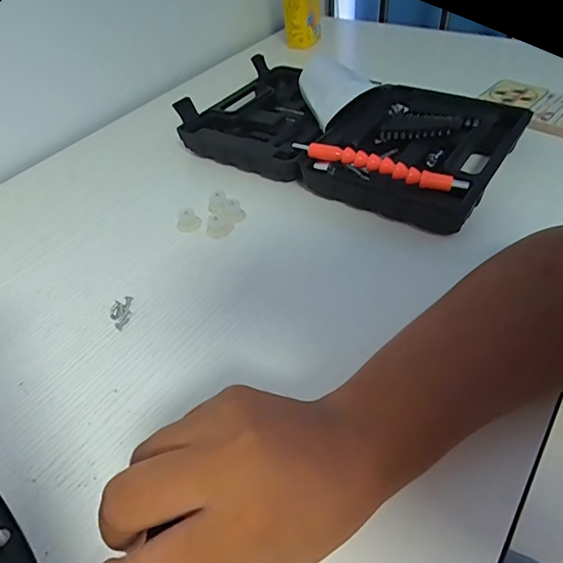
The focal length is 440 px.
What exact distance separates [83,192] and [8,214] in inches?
3.18

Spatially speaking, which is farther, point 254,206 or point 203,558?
point 254,206

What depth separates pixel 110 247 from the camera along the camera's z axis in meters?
0.432

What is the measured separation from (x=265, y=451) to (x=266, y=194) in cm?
34.1

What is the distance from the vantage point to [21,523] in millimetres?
258

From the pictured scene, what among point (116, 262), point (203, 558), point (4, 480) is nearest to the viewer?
point (203, 558)

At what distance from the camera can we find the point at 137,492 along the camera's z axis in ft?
0.492

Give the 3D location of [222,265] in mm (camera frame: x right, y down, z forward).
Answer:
(-53, -14, 397)

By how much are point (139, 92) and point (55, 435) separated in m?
0.969

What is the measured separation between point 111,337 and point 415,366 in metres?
0.239

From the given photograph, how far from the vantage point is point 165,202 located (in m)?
0.469

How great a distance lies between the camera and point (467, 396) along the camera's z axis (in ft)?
0.730

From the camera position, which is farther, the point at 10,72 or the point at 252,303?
the point at 10,72

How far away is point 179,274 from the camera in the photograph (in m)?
0.395

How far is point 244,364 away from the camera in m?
0.324

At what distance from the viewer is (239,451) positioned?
0.507 ft

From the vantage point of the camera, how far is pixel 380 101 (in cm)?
53.7

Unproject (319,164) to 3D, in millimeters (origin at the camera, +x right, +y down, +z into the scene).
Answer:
(38, -117, 444)

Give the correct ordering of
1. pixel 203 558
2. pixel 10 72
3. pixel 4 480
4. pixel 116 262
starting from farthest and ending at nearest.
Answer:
pixel 10 72
pixel 116 262
pixel 4 480
pixel 203 558

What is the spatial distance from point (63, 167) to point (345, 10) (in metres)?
0.843

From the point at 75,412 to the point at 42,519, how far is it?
0.069 metres

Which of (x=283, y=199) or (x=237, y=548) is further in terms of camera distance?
(x=283, y=199)

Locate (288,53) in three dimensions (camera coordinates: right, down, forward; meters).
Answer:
(0.012, -0.414, 0.804)
